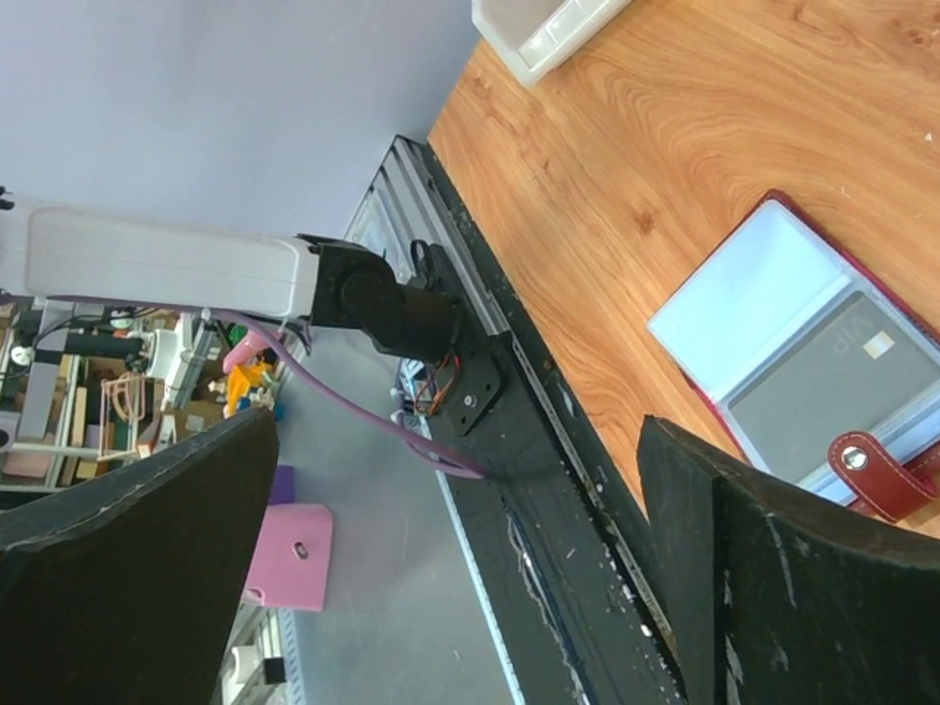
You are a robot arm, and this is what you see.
If the fingertips moved straight toward the grey card and could travel 47 cm, would they fall short of it?
no
is the card holder @ (773,287) left of my fingertips?
no
Would the fingertips go beyond being level with the card holder @ (773,287) if the gripper moved 23 cm the way it points?
yes
